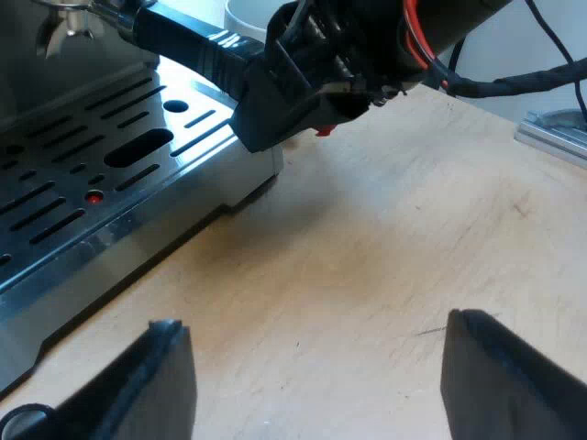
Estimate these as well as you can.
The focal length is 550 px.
what is distance of the small red button near (94, 196) to the camera
[cm] Roughly is fine.
34 cm

Tell me the distance between the camera and the bare wooden table near (385, 238). [cm] Roughly is fine.
43 cm

Where along the depth axis is the point at (138, 346), counting from the camera (cm)? Roughly is fine.
10 cm

In this picture, how far from the camera is the metal rail near (550, 133) (cm)? Roughly is fine.
56 cm

What is the true 3D distance from the bare wooden table near (385, 238) to the slotted drip tray near (55, 247) (cm)? Roughly is fine.
24 cm

camera to the slotted drip tray near (55, 247) distance pls
[cm] Roughly is fine.
30 cm

Let me know the depth of the point at (527, 313). [cm] Roughly is fine.
40 cm

